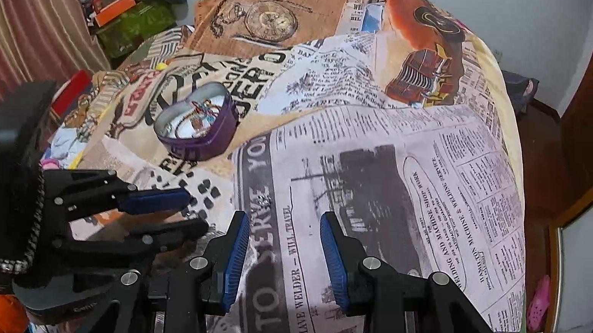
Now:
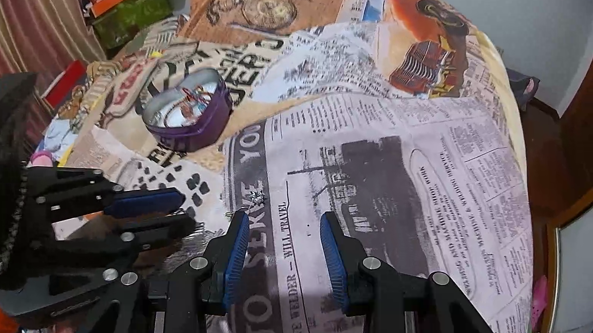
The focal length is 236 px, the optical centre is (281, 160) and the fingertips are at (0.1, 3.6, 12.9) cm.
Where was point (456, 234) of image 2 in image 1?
[447, 233]
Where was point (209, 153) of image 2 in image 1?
[219, 161]
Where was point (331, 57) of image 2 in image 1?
[331, 70]
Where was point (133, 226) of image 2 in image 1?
[150, 229]
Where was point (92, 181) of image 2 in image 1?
[106, 182]
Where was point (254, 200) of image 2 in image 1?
[261, 204]
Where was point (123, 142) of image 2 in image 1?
[135, 151]
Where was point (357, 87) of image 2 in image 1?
[354, 99]
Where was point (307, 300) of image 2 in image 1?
[310, 291]
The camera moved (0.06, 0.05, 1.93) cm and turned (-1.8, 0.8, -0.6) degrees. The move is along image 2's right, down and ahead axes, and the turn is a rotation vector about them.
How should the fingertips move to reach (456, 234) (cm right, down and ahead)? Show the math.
Match in image 1: (447, 233)
Lens distortion: too large to triangulate
Estimated depth ≈ 13.7 cm
Right of the camera ≈ 13.4 cm
Down from the camera ≈ 5.6 cm
Offset = (right, down, depth) − fingertips = (13.4, 5.6, 13.7) − (0.1, 3.6, 12.9) = (13.3, 2.0, 0.8) cm
Would closing now pinch that exact spot? no
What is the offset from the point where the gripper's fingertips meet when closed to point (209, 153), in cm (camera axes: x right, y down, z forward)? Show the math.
Match in image 1: (219, 161)
Lens distortion: small
Without the rotation = (219, 161) rotated by (1.8, -0.8, 0.6) degrees = (215, 153)
Parallax in x = 215 − 209 = 6 px, too small to triangulate
Estimated depth ≈ 17.9 cm
Right of the camera ≈ -5.6 cm
Down from the camera ≈ -0.6 cm
Offset = (right, down, depth) − fingertips = (-5.6, -0.6, 17.9) − (0.1, 3.6, 12.9) = (-5.7, -4.2, 5.0) cm
Would closing now pinch that exact spot? no
